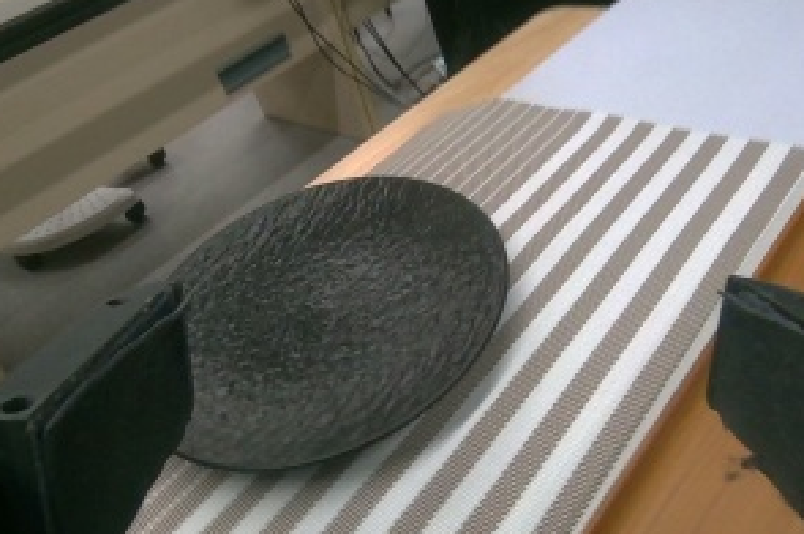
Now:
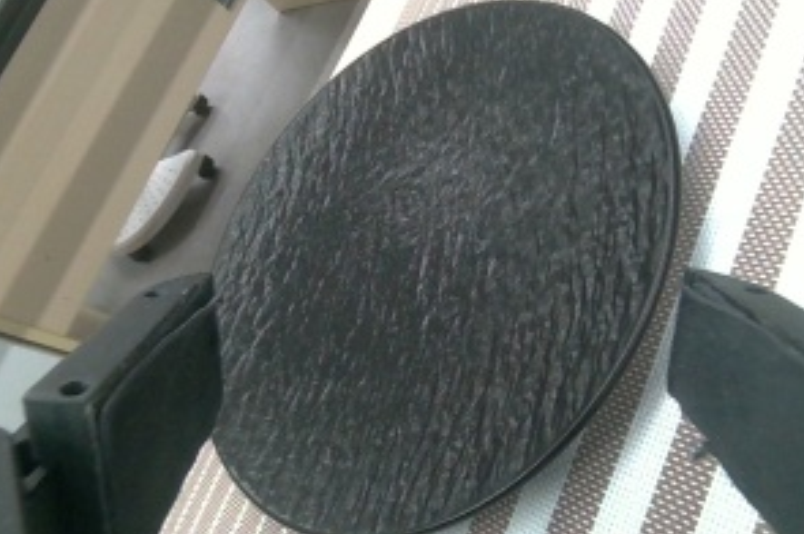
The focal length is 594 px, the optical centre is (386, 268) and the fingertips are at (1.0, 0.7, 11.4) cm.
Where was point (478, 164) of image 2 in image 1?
[391, 276]
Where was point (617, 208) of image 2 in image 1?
[462, 324]
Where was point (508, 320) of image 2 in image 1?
[375, 367]
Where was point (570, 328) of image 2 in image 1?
[410, 378]
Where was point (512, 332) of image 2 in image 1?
[375, 375]
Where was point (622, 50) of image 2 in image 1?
[497, 242]
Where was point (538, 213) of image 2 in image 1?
[416, 315]
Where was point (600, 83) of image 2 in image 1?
[479, 255]
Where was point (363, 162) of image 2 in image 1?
[315, 246]
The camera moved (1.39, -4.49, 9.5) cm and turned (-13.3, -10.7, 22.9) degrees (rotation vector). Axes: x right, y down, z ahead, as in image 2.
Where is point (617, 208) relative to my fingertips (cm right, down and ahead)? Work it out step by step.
In image 1: (462, 324)
Lens distortion: small
Corrected for the turn = (462, 324) rotated by (13.3, 10.7, -22.9) degrees = (567, 129)
Shift in y = 129 − 208 = -79 px
Pixels from centre = 129 − 268 = -139 px
Depth = (focal length × move down − pixels from centre × move ahead) ÷ shift = (594 × (-4.49) − (-139) × 9.5) ÷ (-79) = (-2667.06 − (-1320.5)) ÷ (-79) = -1346.56 ÷ (-79) = 17.0 cm
Right of the camera = (x − centre x) × depth ÷ focal length = (617 − 386) × 17.0 ÷ 594 = 6.6 cm
Down from the camera = (y − centre y) × depth ÷ focal length = (208 − 268) × 17.0 ÷ 594 = -1.7 cm
From the fingertips = (right, down, depth) − fingertips = (6.6, -1.7, 17.0) − (1.0, 0.7, 11.4) = (5.6, -2.4, 5.6) cm
Would the fingertips close on that exact spot? no
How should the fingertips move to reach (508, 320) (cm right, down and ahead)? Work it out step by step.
In image 1: (375, 367)
Lens distortion: small
Corrected for the turn = (375, 367) rotated by (13.3, 10.7, -22.9) degrees = (496, 206)
Shift in y = 206 − 320 = -114 px
Pixels from centre = 206 − 268 = -62 px
Depth = (focal length × move down − pixels from centre × move ahead) ÷ shift = (594 × (-4.49) − (-62) × 9.5) ÷ (-114) = (-2667.06 − (-589)) ÷ (-114) = -2078.06 ÷ (-114) = 18.2 cm
Right of the camera = (x − centre x) × depth ÷ focal length = (508 − 386) × 18.2 ÷ 594 = 3.7 cm
Down from the camera = (y − centre y) × depth ÷ focal length = (320 − 268) × 18.2 ÷ 594 = 1.6 cm
From the fingertips = (right, down, depth) − fingertips = (3.7, 1.6, 18.2) − (1.0, 0.7, 11.4) = (2.7, 0.9, 6.8) cm
Would the fingertips close on that exact spot? no
